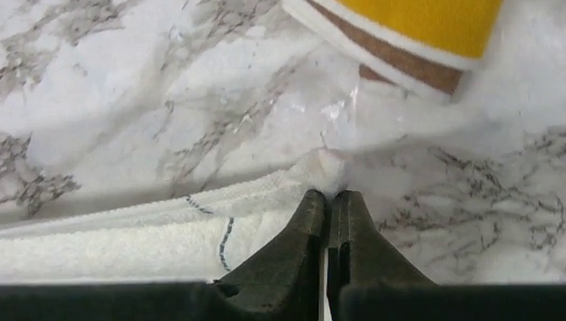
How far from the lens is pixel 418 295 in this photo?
3.3 cm

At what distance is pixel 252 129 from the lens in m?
0.286

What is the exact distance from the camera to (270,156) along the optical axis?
0.283m

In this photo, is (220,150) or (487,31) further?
(220,150)

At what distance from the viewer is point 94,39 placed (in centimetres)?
33.4

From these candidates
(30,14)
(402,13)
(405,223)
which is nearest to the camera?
(402,13)

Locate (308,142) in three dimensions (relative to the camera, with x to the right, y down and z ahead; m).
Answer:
(0.015, -0.011, 0.270)

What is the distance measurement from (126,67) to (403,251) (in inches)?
8.40

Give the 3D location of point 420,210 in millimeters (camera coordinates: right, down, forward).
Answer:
(74, 27, 244)

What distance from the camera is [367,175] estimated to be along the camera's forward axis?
0.256 m

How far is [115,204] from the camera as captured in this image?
13.72 inches

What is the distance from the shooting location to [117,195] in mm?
346

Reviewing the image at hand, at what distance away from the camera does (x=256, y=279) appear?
0.267 ft

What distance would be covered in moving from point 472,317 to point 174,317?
21 mm

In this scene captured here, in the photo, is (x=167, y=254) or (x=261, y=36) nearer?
(x=261, y=36)

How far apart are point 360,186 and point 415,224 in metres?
0.037

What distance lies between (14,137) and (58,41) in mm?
88

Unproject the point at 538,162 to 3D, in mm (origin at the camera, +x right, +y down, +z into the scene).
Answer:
(124, 1, 212)

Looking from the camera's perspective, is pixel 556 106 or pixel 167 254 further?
pixel 167 254

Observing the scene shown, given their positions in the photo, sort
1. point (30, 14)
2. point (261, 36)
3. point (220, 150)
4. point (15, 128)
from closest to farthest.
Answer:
1. point (261, 36)
2. point (220, 150)
3. point (30, 14)
4. point (15, 128)

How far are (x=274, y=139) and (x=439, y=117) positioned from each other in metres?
0.098

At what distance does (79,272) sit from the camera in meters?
0.355
